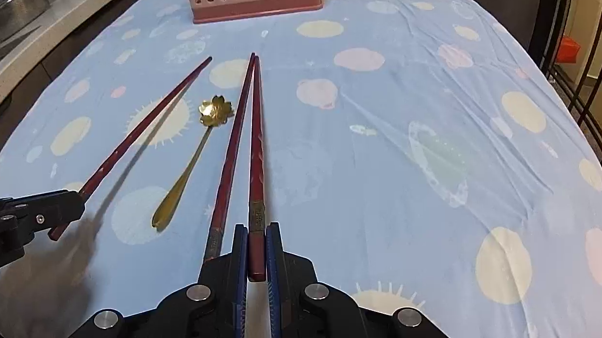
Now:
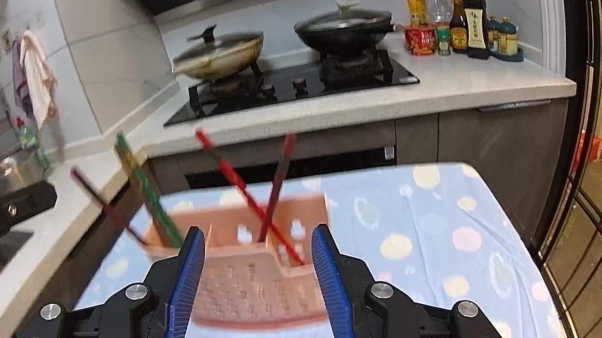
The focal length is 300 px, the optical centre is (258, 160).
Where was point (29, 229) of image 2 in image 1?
[34, 28]
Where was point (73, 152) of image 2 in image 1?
out of view
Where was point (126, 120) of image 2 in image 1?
out of view
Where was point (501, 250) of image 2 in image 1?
[462, 3]
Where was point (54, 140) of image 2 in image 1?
out of view
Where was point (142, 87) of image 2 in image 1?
out of view
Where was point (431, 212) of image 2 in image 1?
out of view
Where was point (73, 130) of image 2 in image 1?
out of view
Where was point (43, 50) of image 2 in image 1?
out of view
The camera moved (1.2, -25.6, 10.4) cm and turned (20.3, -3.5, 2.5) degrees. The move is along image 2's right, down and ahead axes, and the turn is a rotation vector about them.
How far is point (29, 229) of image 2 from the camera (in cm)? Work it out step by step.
Match in image 1: (34, 28)
Lens distortion: too large to triangulate
Depth: about 53.9 cm
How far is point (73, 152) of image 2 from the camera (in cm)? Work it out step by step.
Match in image 1: out of view, so can't triangulate
Depth: about 87.4 cm
